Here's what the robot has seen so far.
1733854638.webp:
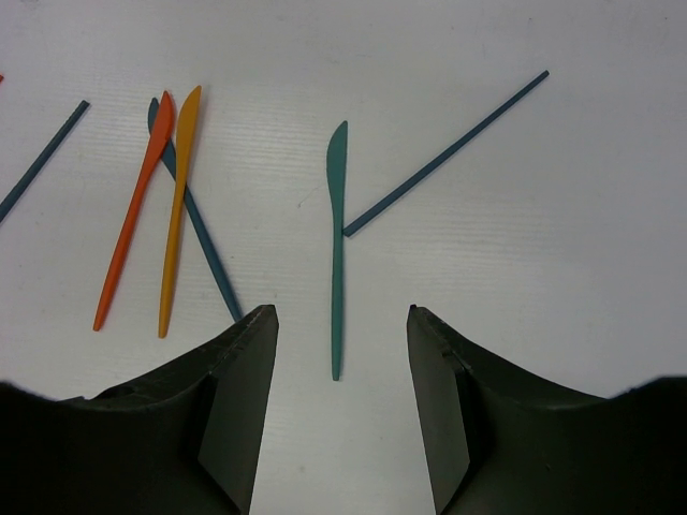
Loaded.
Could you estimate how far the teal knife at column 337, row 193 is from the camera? 12.2 in
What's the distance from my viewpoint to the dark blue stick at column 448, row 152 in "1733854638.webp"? 12.0 in
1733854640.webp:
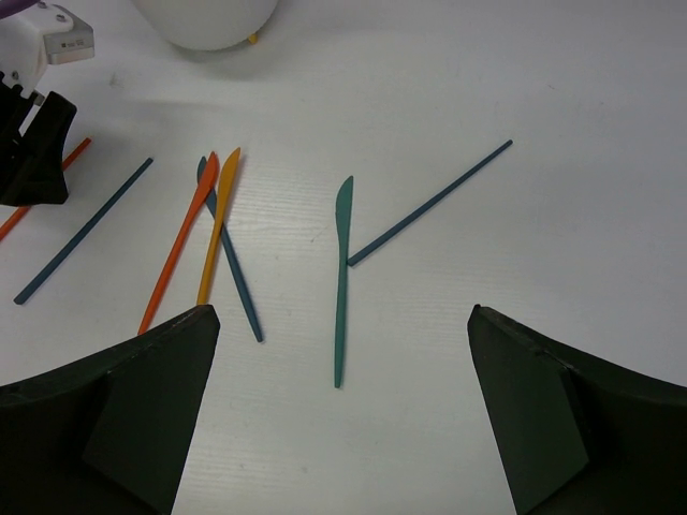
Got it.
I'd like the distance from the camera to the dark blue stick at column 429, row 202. 14.9 in
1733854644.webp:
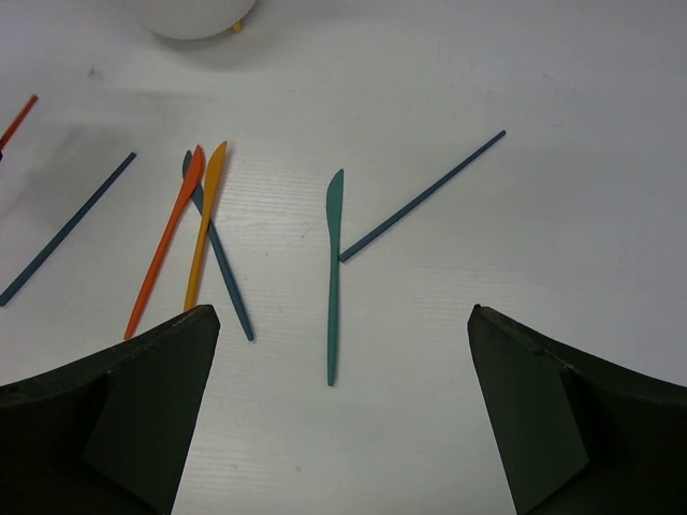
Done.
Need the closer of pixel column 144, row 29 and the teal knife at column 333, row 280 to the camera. the teal knife at column 333, row 280
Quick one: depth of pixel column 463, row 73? 15.3 in
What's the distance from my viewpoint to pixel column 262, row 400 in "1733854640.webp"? 14.3 in
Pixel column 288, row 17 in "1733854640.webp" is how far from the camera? 17.0 in
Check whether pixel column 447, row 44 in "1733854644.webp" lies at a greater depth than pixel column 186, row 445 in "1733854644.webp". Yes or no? yes
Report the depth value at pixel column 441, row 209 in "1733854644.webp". 14.6 in
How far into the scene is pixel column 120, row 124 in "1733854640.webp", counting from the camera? 16.8 in
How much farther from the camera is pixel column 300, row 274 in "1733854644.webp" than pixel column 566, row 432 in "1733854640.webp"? 11.3 in
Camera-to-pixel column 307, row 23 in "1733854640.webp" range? 16.9 in
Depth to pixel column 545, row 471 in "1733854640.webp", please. 3.6 in
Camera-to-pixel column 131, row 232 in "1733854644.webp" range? 15.3 in
